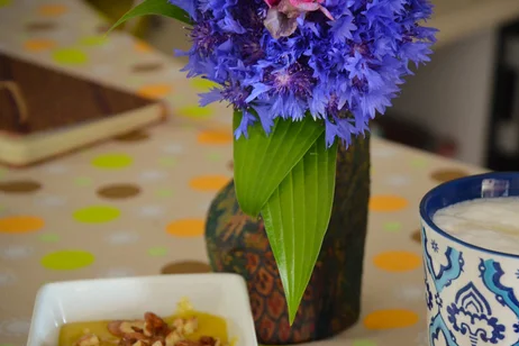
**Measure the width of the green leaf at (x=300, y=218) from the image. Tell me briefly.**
About 0.04 metres.

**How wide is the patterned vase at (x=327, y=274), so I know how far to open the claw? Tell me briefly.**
Probably around 0.11 metres.

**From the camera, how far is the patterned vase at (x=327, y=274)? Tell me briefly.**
Around 0.64 metres.

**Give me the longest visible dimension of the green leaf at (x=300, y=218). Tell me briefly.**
Roughly 0.09 metres.

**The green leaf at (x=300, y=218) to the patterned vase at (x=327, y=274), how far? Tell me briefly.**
I get 0.07 metres.

